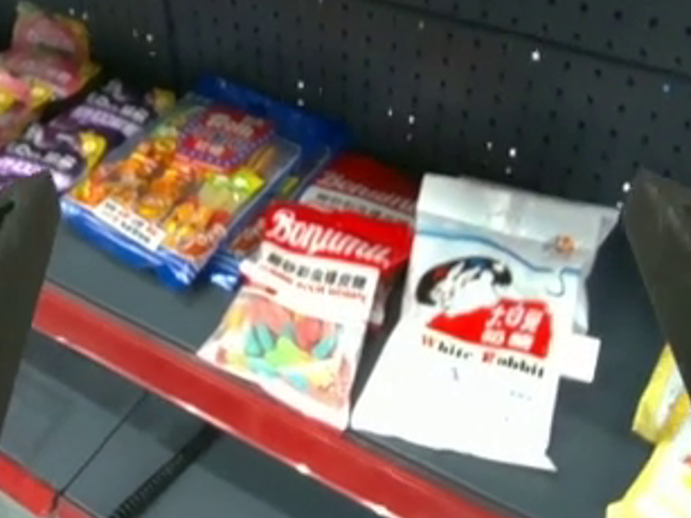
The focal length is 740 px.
Query: Camera-to-point (91, 37) range in millimeters?
Result: 837
Query: Is point (82, 176) located more distant from the camera compared to point (530, 476)?
Result: Yes
Query: Point (203, 64) is how far from the camera in millimeters?
Result: 780
Query: Depth to point (633, 460), please. Use millimeters.
Result: 545
Query: is point (383, 122) nearer to camera compared to point (352, 336)
Result: No
